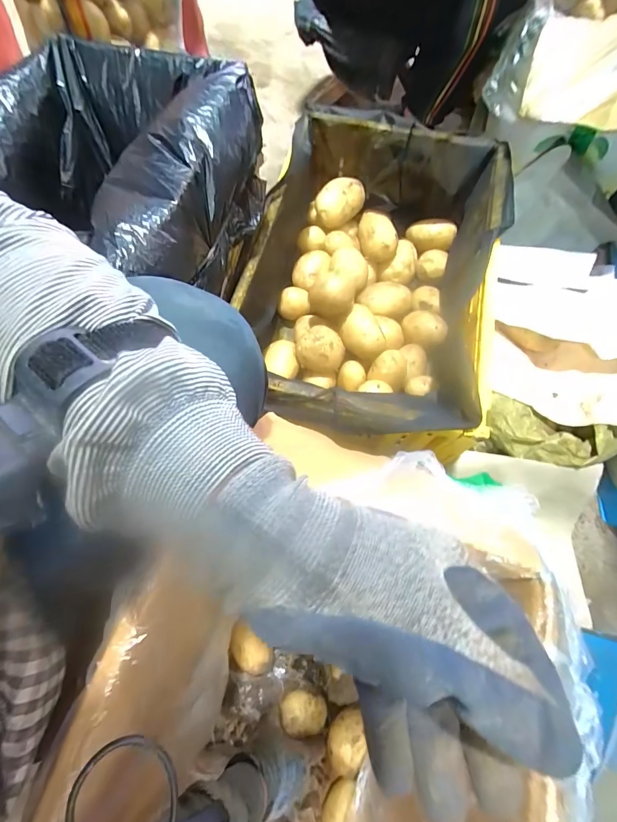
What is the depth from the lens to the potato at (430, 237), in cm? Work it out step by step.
Edges: (404, 237), (456, 232)
Actual size across the line of sight: about 11.7 cm
Apparent size = sqrt((456 - 404)^2 + (237 - 232)^2) = 52 px
Focal length: about 360 px
Distance from the camera = focal length * actual size / apparent size = 360 * 11.7 / 52 = 81.0 cm
